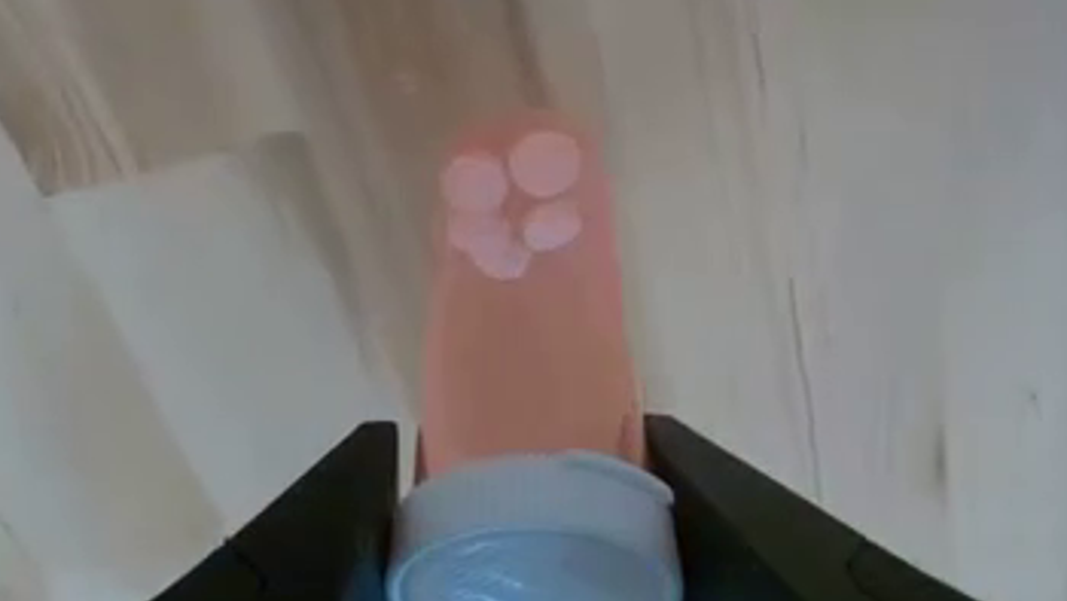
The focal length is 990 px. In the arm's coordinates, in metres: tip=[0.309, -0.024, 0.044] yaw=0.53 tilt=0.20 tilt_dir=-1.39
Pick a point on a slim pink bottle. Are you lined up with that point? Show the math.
Slim pink bottle: at (525, 364)
Spot straight below the gripper: (511, 462)
Offset right in the image ≈ 0.001 m
Offset up in the image ≈ 0.017 m
Image right, in the arm's axes = (cos(yaw), sin(yaw)) = (cos(0.53), sin(0.53)) = (0.863, 0.506)
Image up, in the arm's axes = (-sin(yaw), cos(yaw)) = (-0.506, 0.863)
Move = offset right × image right + offset up × image up = 0.001 × (0.863, 0.506) + 0.017 × (-0.506, 0.863) = (-0.008, 0.015) m
Goal = tip + move = (0.309, -0.024) + (-0.008, 0.015) = (0.301, -0.009) m
Distance to move = √((-0.008)² + 0.015²) = 0.017 m
Lined up (within 0.02 m)? 0.017 < 0.02, so yes
